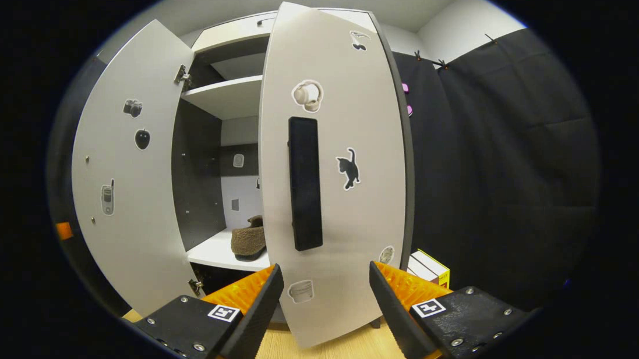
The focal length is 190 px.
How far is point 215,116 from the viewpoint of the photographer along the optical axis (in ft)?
1.924

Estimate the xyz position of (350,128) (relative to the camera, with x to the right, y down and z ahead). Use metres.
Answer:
(0.050, -0.093, 0.289)

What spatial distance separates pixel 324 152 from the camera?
0.276m

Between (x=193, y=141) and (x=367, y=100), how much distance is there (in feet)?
1.618

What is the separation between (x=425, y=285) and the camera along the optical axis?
0.089m

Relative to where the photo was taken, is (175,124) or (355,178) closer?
(355,178)

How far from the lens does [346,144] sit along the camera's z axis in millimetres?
287

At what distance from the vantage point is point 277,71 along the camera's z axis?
24.9 centimetres

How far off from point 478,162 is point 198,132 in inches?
51.18

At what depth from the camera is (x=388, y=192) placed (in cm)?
31.4

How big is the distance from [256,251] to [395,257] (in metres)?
0.309

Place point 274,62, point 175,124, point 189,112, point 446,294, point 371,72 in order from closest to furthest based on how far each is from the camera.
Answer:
1. point 446,294
2. point 274,62
3. point 371,72
4. point 175,124
5. point 189,112

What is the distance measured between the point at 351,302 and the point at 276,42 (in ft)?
1.955

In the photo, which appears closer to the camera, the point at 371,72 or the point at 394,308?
the point at 394,308

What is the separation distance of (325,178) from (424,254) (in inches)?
18.33

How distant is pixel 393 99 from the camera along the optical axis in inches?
12.39

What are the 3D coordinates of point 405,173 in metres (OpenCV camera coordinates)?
(0.165, -0.012, 0.331)

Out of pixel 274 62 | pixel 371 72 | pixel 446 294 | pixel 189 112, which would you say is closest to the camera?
pixel 446 294

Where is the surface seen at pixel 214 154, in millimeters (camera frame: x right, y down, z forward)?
(-389, -105, 612)

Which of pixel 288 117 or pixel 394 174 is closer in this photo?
pixel 288 117

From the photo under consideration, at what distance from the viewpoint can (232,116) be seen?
2.025ft

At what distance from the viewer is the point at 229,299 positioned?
8.2cm

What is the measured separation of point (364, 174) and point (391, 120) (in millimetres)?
131
